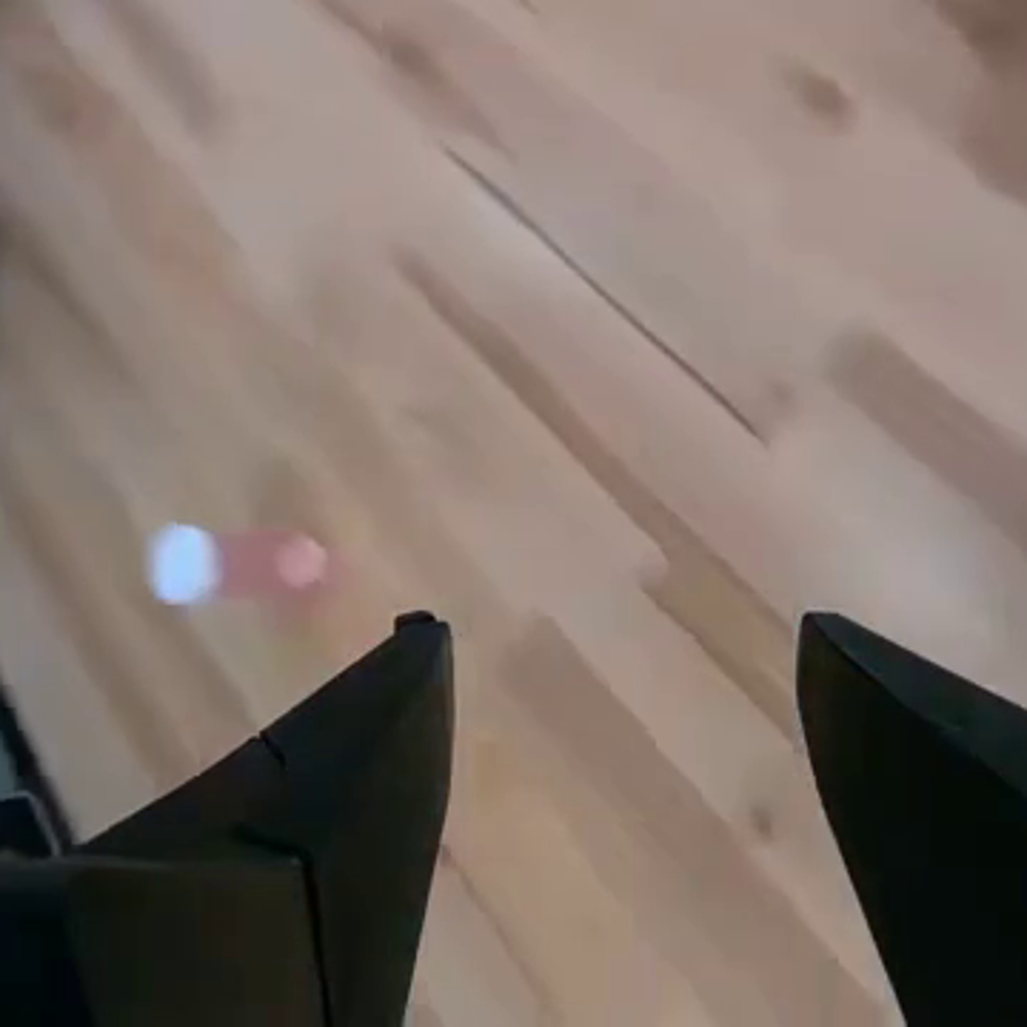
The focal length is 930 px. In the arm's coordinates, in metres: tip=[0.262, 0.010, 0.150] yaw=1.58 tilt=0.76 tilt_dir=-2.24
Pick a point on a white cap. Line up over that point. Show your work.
White cap: pixel (186, 554)
Going straight down, the gripper lands at: (963, 624)
Gap right in the image ≈ -0.226 m
Gap up in the image ≈ 0.019 m
Image right, in the arm's axes = (cos(yaw), sin(yaw)) = (cos(1.58), sin(1.58)) = (-0.009, 1.000)
Image up, in the arm's axes = (-sin(yaw), cos(yaw)) = (-1.000, -0.009)
Move = gap right · image right + gap up · image up = -0.226 · (-0.009, 1.000) + 0.019 · (-1.000, -0.009) = (-0.017, -0.226) m
Goal = tip + move = (0.262, 0.010) + (-0.017, -0.226) = (0.245, -0.216) m
Distance to move = √((-0.017)² + (-0.226)²) = 0.227 m
Lined up before the move (within 0.02 m)? 0.227 ≥ 0.02, so no
